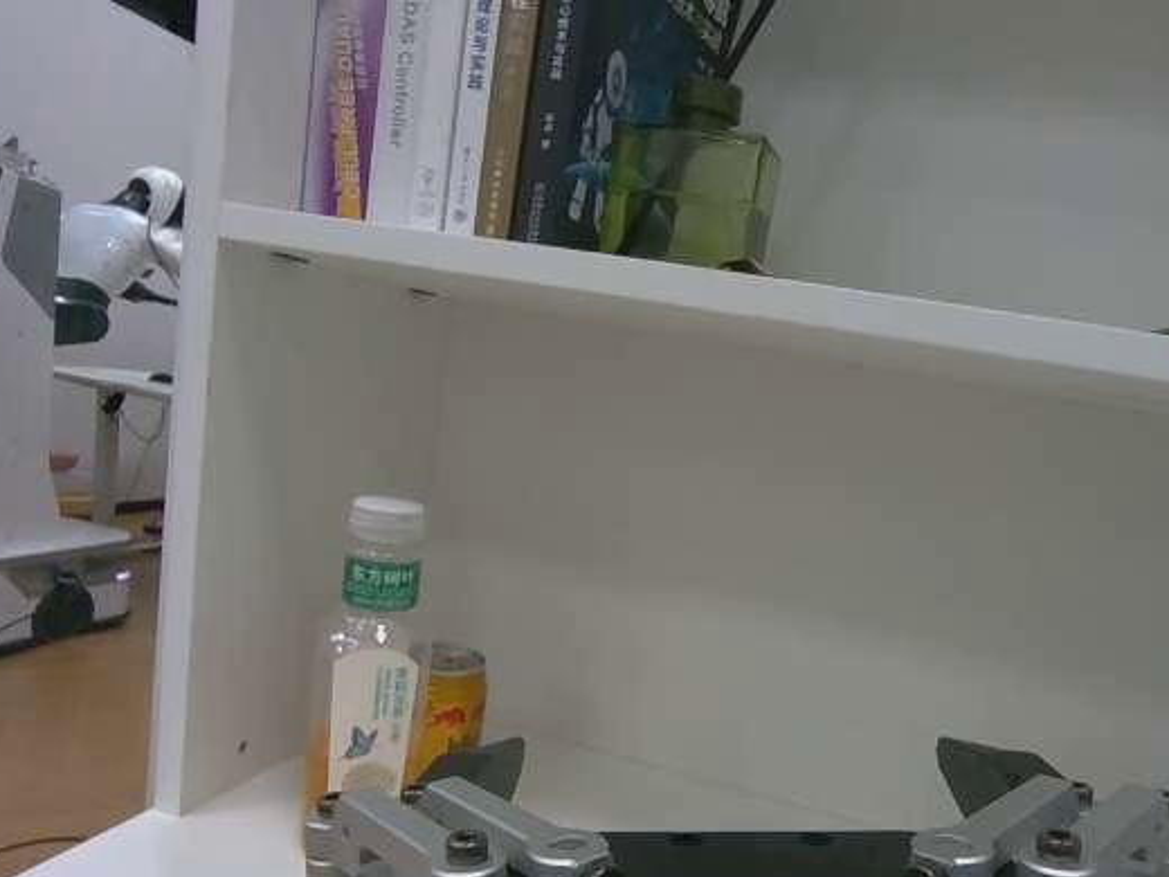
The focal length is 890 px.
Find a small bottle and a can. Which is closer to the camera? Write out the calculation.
Small bottle: at (691, 181), depth ≈ 50.4 cm
Can: at (450, 729), depth ≈ 57.0 cm
Compare the depths: 50.4 < 57.0
Answer: small bottle
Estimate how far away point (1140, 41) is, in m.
0.547
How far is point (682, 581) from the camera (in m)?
0.668
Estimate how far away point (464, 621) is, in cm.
71.9
